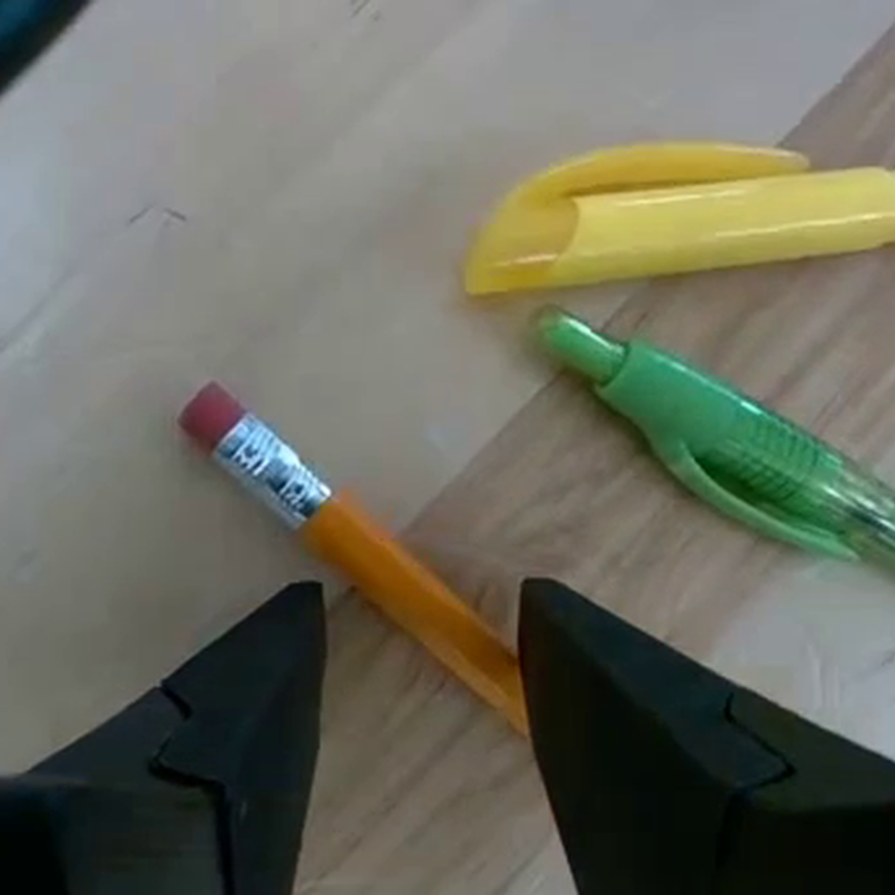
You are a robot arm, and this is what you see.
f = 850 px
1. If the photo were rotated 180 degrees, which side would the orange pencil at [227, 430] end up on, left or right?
right
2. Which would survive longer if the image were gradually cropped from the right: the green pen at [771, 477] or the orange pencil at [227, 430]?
the orange pencil
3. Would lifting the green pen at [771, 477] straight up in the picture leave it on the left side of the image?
no
